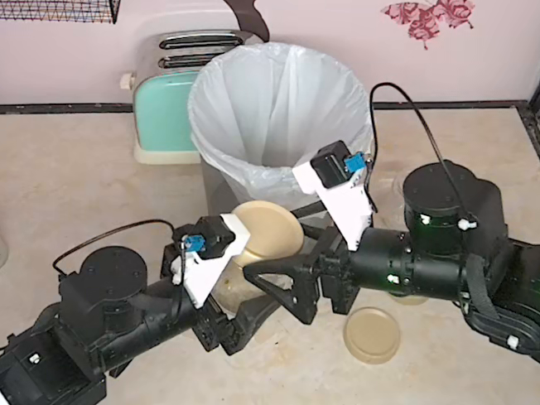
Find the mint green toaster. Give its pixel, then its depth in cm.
(162, 92), 102.5 cm
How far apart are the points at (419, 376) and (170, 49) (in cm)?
69.0
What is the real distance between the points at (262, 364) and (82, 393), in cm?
44.0
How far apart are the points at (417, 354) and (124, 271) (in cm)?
58.0
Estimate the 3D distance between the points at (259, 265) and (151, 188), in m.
0.58
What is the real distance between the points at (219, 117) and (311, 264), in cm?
46.0
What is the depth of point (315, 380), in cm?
88.4
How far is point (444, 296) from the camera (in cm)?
51.4
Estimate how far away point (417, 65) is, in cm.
118.7
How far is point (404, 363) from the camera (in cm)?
90.2
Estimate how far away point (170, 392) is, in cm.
87.6
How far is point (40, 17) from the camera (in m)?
0.89
